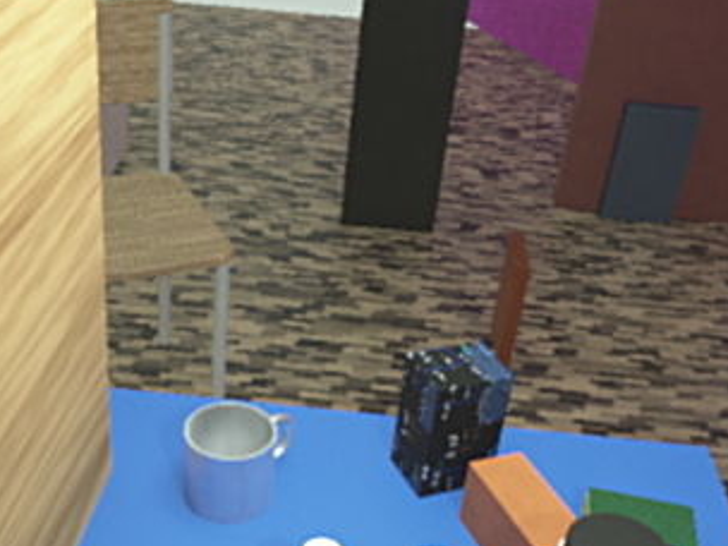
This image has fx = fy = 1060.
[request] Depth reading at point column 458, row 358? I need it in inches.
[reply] Approximately 39.6 inches.
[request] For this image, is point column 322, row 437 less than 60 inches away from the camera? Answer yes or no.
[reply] yes
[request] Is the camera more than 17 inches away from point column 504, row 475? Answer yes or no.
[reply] yes
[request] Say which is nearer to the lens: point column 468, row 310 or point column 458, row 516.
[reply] The closer one is point column 458, row 516.
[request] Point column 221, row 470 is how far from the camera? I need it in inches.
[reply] Roughly 36.5 inches from the viewpoint.
